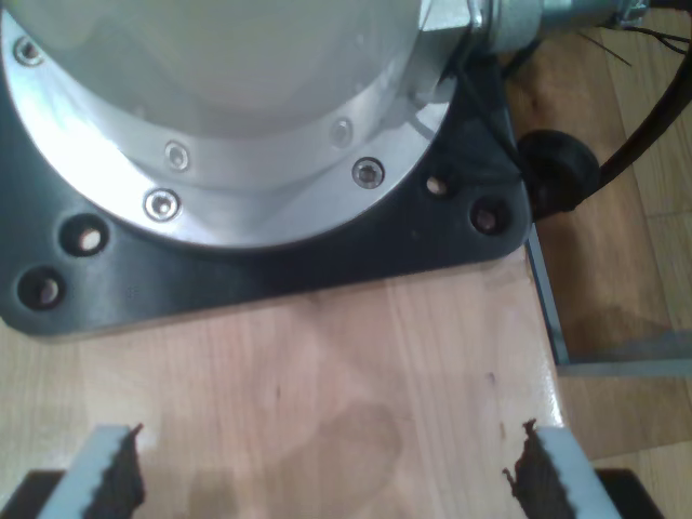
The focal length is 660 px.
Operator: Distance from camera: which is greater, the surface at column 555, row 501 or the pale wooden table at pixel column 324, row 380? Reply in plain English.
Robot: Between the surface at column 555, row 501 and the pale wooden table at pixel column 324, row 380, the one lying at greater depth is the pale wooden table at pixel column 324, row 380.
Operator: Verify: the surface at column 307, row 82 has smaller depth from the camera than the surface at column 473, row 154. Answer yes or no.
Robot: yes
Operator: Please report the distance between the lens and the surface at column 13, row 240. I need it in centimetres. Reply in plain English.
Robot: The photo places the surface at column 13, row 240 at a depth of 17.4cm.
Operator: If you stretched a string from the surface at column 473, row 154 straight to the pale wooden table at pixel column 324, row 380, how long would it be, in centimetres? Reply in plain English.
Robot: A string stretched from the surface at column 473, row 154 to the pale wooden table at pixel column 324, row 380 would measure 7.7cm.
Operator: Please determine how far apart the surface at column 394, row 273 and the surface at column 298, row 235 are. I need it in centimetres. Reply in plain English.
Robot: Between the surface at column 394, row 273 and the surface at column 298, row 235, the distance is 3.2cm.
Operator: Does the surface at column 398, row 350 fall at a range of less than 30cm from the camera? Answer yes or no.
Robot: yes
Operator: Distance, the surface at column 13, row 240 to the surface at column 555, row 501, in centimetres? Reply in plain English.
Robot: Measured in 3D, the distance from the surface at column 13, row 240 to the surface at column 555, row 501 is 14.5cm.
